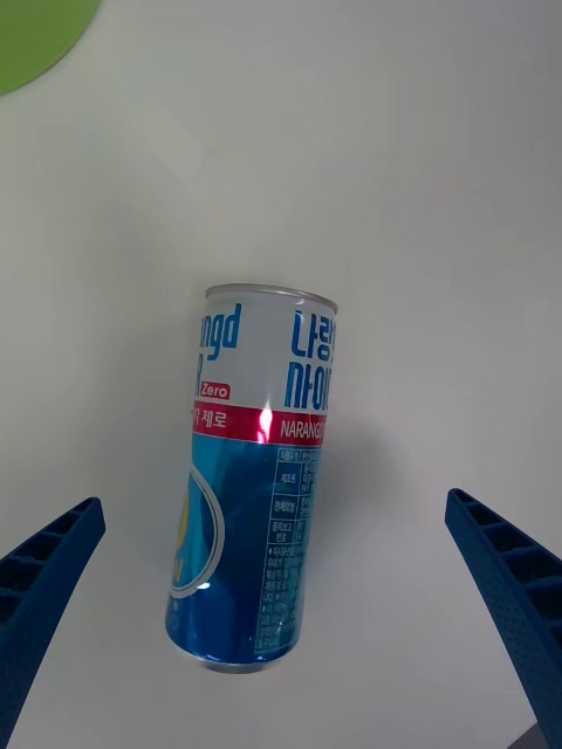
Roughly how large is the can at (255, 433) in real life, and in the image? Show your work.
True size ≈ 13.2 cm
Edge pixels: (227, 672), (273, 287)
Apparent size = √((273 − 227)² + (672 − 287)²) = 388 px
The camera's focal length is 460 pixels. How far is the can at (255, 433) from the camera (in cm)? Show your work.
Distance = focal length × true size ÷ apparent size = 460 × 13.2 ÷ 388 = 15.6 cm
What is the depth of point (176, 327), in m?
0.200
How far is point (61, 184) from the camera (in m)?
0.202
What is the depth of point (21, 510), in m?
0.196
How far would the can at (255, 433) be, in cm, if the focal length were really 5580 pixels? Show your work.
Distance = focal length × true size ÷ apparent size = 5580 × 13.2 ÷ 388 = 189.8 cm
